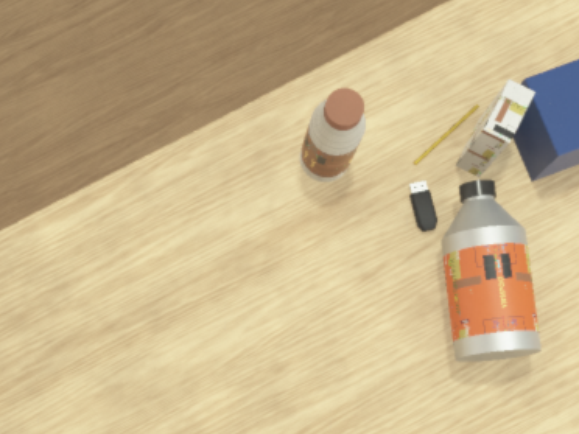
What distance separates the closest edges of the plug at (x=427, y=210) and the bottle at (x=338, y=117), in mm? 54
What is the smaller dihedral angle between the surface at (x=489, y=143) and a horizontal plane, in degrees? 90
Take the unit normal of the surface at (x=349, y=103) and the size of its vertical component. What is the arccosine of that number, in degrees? 0
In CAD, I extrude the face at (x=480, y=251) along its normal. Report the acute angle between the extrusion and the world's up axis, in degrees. 21
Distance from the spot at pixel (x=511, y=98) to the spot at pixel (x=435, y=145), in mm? 107
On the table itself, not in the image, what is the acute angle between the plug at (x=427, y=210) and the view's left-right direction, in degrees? 77
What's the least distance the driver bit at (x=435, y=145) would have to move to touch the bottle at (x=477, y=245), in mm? 48
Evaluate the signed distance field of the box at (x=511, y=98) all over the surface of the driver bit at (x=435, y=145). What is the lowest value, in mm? 8
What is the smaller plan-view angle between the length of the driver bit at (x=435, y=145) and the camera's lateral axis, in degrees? 44
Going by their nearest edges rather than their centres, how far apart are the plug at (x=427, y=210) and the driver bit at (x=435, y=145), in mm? 16
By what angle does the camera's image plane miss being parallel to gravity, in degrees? 75
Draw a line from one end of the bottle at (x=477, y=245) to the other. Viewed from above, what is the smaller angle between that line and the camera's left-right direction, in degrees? 84
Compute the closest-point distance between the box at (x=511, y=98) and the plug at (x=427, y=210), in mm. 32
